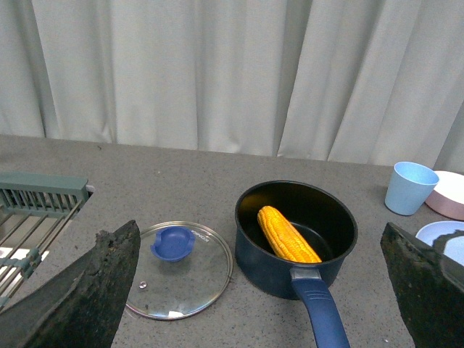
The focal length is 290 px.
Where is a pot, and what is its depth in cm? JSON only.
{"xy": [320, 217], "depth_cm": 47.5}
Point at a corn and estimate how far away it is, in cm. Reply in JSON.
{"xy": [291, 246], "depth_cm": 38.6}
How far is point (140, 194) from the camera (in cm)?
56.5
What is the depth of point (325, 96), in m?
0.63
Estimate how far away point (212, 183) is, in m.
0.61
